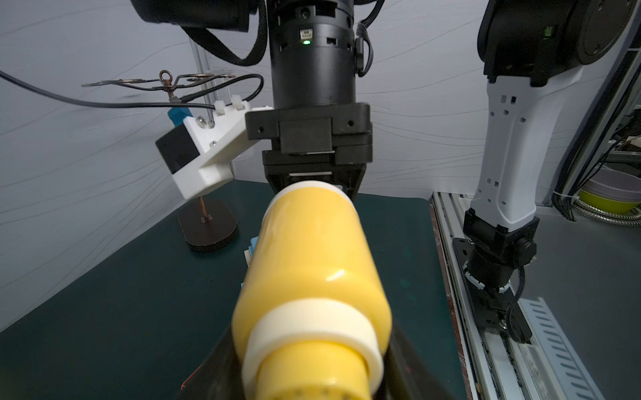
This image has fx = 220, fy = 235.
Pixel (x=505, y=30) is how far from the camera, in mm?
Roughly 230 millimetres from the viewpoint.
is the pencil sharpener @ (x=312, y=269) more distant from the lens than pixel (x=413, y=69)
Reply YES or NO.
NO
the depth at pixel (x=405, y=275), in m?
0.429 metres.
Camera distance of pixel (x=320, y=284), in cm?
That's 6.1 centimetres.
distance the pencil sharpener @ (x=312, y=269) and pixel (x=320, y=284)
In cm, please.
Somewhere around 0.4 centimetres.
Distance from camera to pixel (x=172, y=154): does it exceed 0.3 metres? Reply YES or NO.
NO
